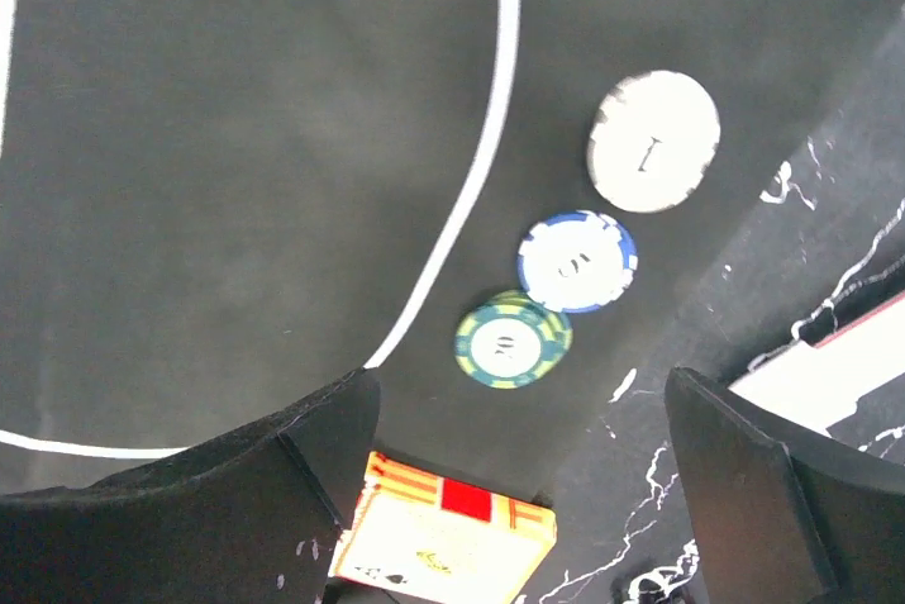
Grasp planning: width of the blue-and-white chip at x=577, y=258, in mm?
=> 46 millimetres.
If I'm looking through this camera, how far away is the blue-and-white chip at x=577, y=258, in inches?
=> 8.0 inches.
